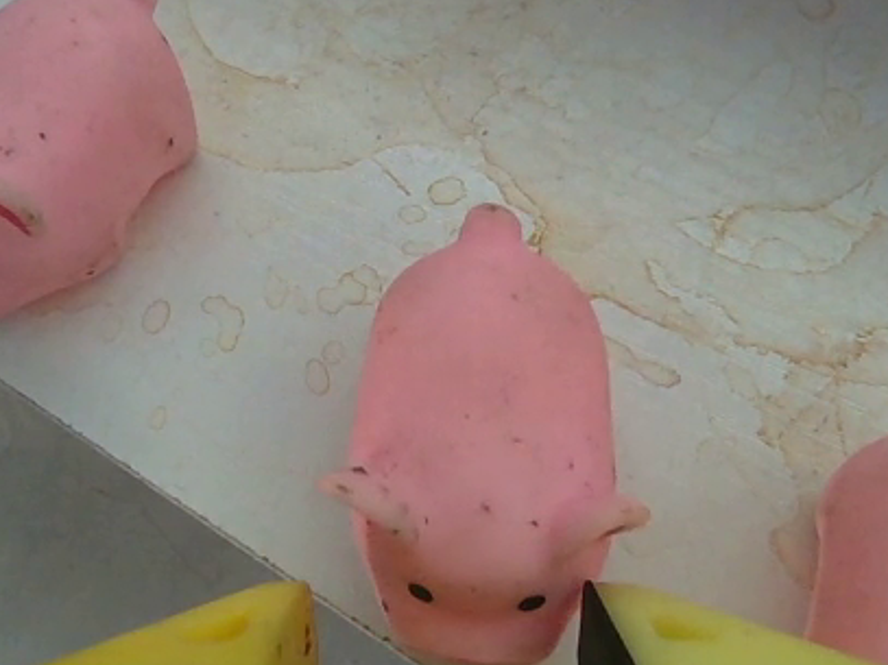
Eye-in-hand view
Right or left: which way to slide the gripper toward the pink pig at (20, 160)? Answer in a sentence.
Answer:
For alignment with the pink pig at (20, 160), the direction of travel is left.
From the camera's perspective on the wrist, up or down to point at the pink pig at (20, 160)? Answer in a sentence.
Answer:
For the jaws to point directly at the pink pig at (20, 160), the camera frame direction is up.
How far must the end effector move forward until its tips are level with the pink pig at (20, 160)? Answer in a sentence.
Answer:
Along where the gripper points, the separation between its tips and the pink pig at (20, 160) is 3.3 cm.
